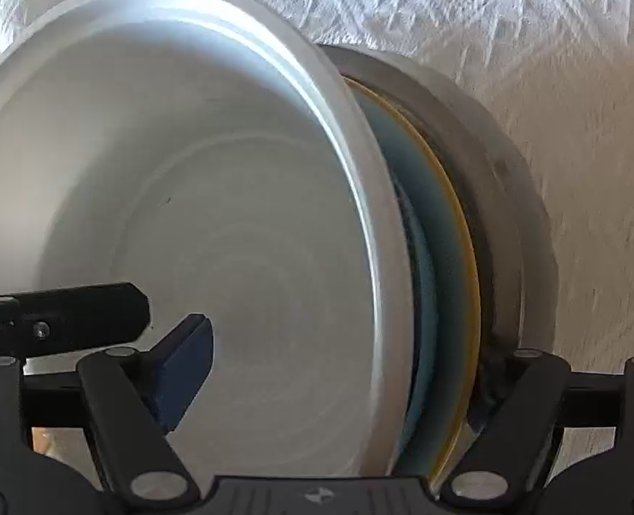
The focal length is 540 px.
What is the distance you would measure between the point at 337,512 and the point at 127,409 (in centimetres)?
3.6

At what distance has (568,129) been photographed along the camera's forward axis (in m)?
0.19

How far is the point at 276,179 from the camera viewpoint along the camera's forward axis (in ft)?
0.44

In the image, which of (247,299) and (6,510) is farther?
(247,299)

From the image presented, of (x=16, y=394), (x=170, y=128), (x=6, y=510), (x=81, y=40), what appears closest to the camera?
(x=6, y=510)

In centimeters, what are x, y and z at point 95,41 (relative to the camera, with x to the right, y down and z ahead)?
(-5.2, -4.9, 11.1)

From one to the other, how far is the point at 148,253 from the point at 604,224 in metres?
0.16

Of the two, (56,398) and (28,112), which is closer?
(56,398)

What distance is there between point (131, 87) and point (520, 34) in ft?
0.53

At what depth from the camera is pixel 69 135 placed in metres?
0.13

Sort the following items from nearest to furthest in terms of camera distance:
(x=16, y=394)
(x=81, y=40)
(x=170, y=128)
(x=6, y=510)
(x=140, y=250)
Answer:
(x=6, y=510)
(x=16, y=394)
(x=81, y=40)
(x=170, y=128)
(x=140, y=250)

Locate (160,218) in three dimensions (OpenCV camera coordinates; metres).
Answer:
(-0.044, -0.010, 0.150)

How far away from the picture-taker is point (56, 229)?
14.5cm

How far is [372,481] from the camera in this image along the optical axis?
6.0 cm

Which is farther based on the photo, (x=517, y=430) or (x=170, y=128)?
(x=170, y=128)

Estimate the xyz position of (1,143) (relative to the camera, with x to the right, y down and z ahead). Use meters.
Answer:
(-0.085, -0.028, 0.126)

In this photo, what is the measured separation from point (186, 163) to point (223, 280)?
3.3cm

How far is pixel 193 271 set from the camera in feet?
0.50

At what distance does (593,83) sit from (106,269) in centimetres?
19.0

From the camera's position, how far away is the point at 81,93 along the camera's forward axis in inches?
4.78

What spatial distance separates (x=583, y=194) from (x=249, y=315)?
13.2 cm

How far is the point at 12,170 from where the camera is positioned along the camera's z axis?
0.13m

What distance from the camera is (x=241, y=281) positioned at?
0.479 ft
